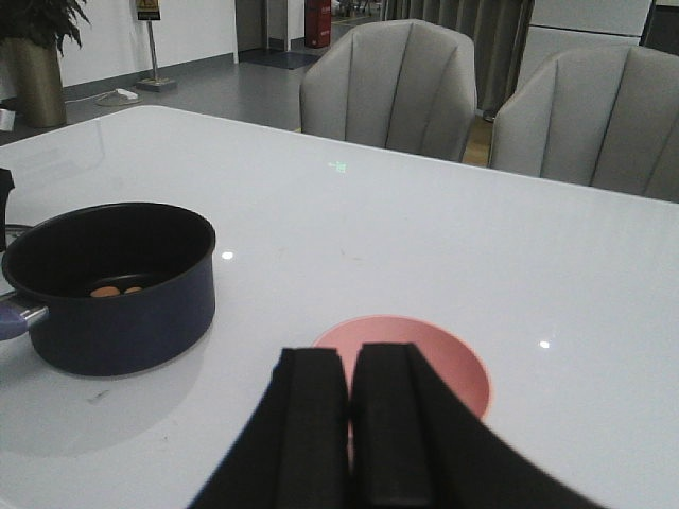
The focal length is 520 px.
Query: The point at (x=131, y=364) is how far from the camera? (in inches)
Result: 17.2 in.
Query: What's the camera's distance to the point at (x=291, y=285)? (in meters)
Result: 0.572 m.
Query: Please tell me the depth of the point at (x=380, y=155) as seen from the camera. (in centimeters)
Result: 94.2 cm.
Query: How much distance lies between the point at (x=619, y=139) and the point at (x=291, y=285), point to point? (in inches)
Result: 36.8 in.
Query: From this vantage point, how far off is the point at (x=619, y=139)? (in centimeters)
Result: 116.2 cm.
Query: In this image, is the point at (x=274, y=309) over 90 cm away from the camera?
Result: No.
